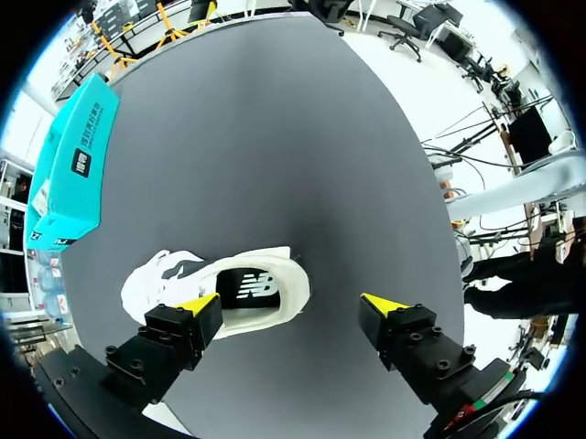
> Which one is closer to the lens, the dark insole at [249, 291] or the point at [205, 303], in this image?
The point at [205, 303]
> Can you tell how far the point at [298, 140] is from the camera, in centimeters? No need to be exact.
30 cm
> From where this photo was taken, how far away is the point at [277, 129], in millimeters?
298 mm
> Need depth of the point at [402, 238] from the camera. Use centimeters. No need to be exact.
28 cm
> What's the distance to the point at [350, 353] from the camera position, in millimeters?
247 mm
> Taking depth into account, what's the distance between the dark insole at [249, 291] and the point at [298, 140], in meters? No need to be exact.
0.24 m
